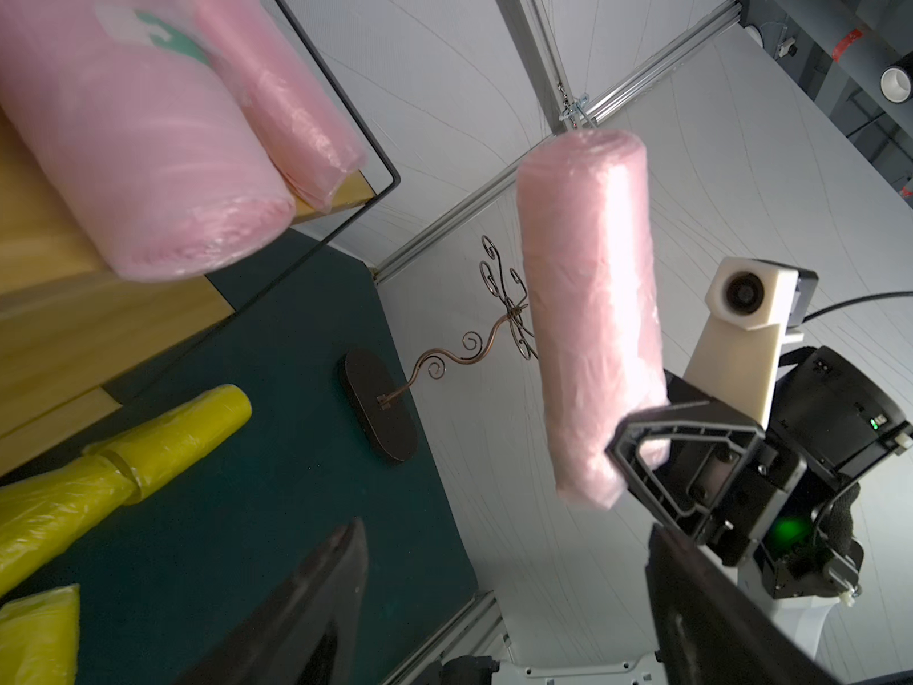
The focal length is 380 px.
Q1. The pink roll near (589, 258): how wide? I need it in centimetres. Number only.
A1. 4.9

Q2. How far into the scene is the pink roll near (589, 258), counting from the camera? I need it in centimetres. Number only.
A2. 12.5

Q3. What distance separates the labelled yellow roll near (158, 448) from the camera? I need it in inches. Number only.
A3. 14.1

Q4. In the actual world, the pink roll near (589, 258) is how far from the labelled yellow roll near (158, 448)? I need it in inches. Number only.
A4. 17.3

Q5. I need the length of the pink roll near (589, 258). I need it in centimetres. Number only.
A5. 14.4

